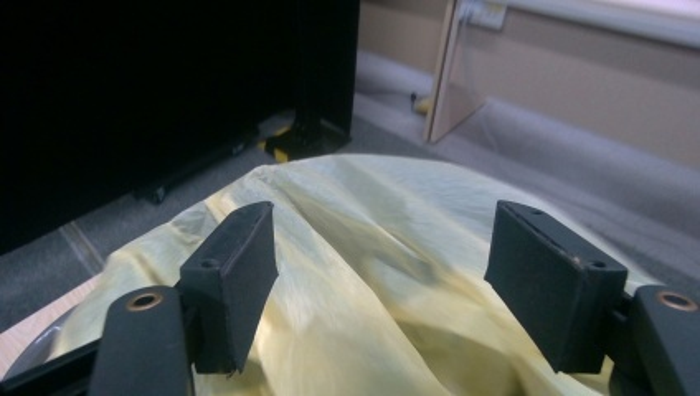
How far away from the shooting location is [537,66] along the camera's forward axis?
1.302m

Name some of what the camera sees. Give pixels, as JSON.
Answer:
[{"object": "crumpled yellow bag", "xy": [347, 339]}]

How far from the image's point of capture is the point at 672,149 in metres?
1.168

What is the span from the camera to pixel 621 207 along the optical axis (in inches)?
58.54

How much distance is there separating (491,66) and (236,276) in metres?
1.554

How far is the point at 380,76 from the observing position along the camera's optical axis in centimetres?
226.8

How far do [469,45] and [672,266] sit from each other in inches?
43.22

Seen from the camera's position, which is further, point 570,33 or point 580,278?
point 570,33

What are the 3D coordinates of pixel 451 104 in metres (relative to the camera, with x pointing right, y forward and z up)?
(0.493, 1.731, 0.451)

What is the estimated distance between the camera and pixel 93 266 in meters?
1.243

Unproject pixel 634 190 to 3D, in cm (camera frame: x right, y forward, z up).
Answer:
(125.6, 156.7, 3.3)

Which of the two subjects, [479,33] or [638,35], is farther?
[479,33]

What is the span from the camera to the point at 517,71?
1357 millimetres

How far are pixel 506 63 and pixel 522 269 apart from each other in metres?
1.495

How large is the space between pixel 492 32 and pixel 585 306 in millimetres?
1503

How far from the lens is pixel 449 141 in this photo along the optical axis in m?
1.808

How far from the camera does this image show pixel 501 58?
1.370m

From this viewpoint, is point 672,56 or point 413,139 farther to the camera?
point 413,139
